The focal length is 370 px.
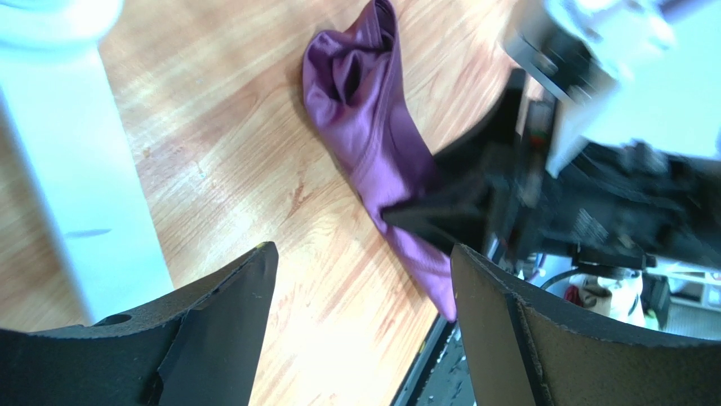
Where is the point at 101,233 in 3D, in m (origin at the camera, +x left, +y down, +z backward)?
(0.096, 0.010, -0.132)

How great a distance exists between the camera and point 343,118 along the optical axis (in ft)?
0.699

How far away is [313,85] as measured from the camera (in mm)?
214

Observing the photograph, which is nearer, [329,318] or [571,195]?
[571,195]

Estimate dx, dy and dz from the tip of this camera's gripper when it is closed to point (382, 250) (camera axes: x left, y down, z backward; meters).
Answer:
(-0.014, 0.015, -0.138)

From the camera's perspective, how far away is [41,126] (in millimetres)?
117

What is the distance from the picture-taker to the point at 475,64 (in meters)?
0.380

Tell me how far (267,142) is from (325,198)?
0.055m

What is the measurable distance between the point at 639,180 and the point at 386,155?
134mm

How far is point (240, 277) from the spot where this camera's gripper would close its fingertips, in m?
0.056

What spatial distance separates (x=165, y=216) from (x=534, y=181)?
0.172m

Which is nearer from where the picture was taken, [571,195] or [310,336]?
[571,195]

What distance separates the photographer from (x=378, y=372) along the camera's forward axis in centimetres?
29.8

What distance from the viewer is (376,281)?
0.286 metres

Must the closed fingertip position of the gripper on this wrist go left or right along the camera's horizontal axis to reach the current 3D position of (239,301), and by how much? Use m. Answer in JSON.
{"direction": "left", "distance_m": 0.035}

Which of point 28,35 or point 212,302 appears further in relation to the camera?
point 28,35

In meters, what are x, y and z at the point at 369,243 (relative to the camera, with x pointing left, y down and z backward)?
(-0.003, 0.028, -0.275)

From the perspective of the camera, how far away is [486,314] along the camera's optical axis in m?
0.105

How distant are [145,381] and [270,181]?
0.153 m

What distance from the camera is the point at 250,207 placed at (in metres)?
0.198

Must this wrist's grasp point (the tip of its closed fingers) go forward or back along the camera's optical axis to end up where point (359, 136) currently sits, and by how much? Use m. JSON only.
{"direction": "forward", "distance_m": 0.066}

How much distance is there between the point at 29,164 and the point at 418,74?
26.2 centimetres

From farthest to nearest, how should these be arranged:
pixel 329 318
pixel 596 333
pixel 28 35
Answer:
pixel 329 318 > pixel 28 35 > pixel 596 333

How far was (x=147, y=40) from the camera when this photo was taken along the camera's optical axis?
15.5 centimetres

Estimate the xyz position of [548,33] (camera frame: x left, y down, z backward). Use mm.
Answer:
(-66, -62, -131)

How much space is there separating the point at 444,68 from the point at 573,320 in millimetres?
302

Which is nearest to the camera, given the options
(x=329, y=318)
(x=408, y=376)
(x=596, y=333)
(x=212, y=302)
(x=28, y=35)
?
(x=596, y=333)
